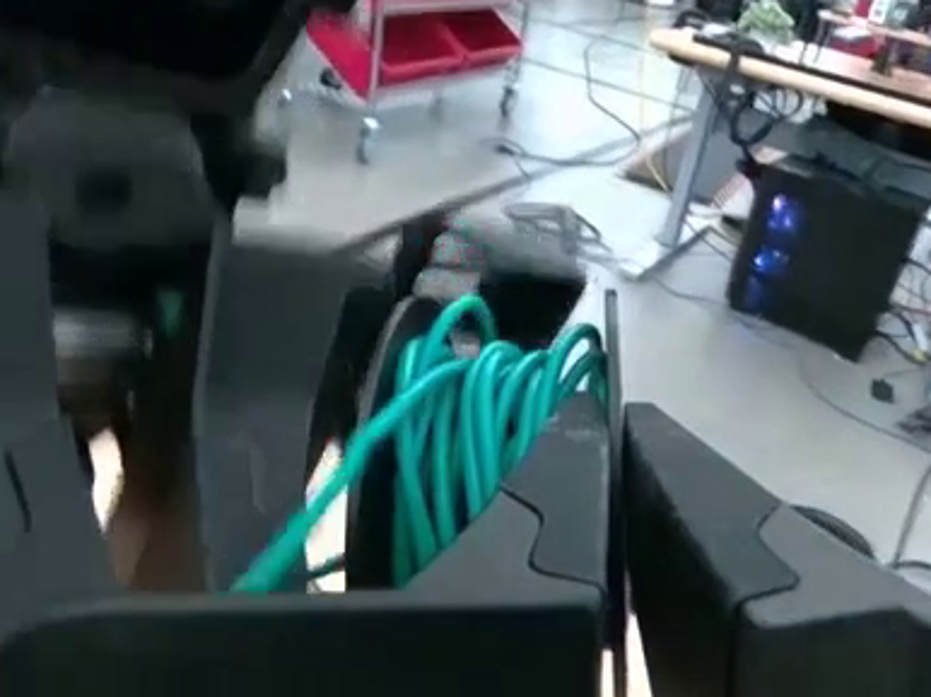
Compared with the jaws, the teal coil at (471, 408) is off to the left.
